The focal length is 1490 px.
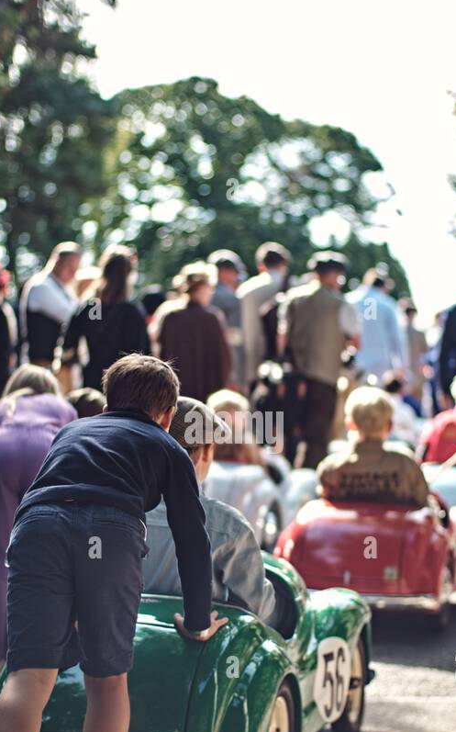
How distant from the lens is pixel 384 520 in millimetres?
8323

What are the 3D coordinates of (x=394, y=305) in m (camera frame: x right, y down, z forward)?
(1.79, -0.65, 16.03)

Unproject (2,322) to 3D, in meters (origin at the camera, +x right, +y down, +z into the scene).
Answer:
(-1.61, -0.31, 10.68)

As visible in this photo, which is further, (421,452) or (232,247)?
(232,247)

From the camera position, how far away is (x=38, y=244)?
4143 cm

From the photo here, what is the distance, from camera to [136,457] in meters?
4.42

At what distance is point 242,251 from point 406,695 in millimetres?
45147

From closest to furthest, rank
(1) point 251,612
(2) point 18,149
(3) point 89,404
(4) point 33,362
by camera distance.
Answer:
(1) point 251,612
(3) point 89,404
(4) point 33,362
(2) point 18,149

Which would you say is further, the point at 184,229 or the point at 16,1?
the point at 184,229

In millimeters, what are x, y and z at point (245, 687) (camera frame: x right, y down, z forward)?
(56, 1039, 4754)

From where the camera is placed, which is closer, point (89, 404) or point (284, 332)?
point (89, 404)

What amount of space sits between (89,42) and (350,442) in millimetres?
16953

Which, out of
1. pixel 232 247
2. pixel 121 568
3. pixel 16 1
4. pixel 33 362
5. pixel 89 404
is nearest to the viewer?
pixel 121 568

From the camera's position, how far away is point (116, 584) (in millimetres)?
4280

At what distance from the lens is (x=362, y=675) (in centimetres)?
613

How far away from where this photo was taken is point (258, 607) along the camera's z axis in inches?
205

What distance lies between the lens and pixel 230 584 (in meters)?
5.17

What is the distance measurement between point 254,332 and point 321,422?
1221mm

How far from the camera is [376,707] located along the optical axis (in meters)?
6.70

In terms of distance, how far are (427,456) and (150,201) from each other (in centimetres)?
4403

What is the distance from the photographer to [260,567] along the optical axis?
5.21m

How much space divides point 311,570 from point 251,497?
5.33ft

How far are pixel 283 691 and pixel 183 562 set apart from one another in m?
0.80
